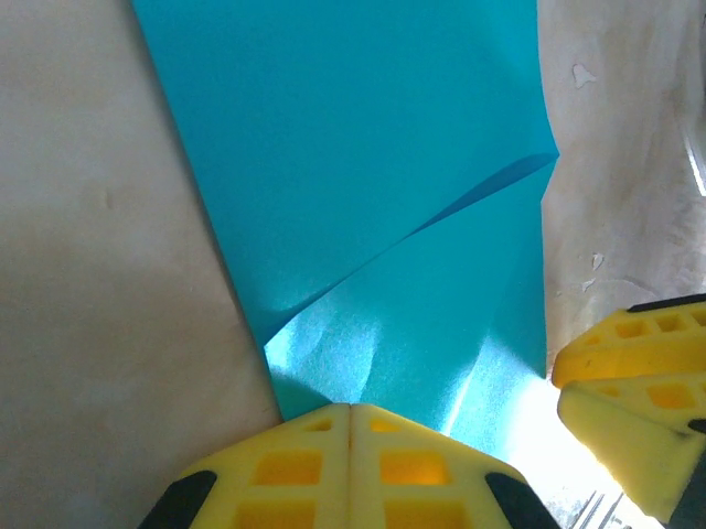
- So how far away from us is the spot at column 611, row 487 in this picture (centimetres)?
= 25.8
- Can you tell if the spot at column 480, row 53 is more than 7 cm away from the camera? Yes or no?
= yes
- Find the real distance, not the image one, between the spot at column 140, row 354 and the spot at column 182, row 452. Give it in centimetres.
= 2.0
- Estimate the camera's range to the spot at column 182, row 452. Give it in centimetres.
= 7.2
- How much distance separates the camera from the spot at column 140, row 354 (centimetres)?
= 6.4
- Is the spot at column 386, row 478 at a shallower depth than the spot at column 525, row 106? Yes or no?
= yes
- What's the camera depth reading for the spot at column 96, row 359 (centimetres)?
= 6.0
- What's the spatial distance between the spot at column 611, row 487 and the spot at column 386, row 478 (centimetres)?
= 26.0
